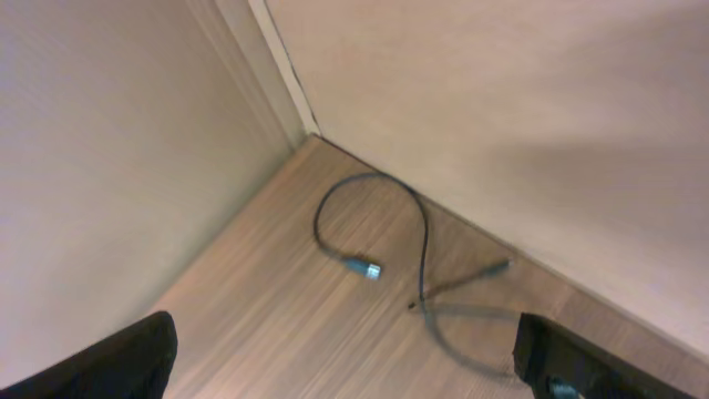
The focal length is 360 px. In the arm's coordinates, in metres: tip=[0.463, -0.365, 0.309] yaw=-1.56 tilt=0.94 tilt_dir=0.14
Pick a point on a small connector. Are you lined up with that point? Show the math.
Small connector: at (360, 266)
Where the gripper would land if it went straight down: (404, 379)
Error right in the picture ~ -0.044 m
Error up in the picture ~ 0.120 m
Picture right, in the arm's axes = (cos(yaw), sin(yaw)) = (cos(-1.56), sin(-1.56)) = (0.011, -1.000)
Picture up, in the arm's axes = (-sin(yaw), cos(yaw)) = (1.000, 0.011)
Move = error right * picture right + error up * picture up = -0.044 * (0.011, -1.000) + 0.120 * (1.000, 0.011) = (0.120, 0.045) m
Goal = tip + move = (0.463, -0.365) + (0.120, 0.045) = (0.583, -0.320) m
Distance to move = sqrt(0.120**2 + 0.045**2) = 0.128 m
Lined up (within 0.02 m)? 0.128 >= 0.02, so no
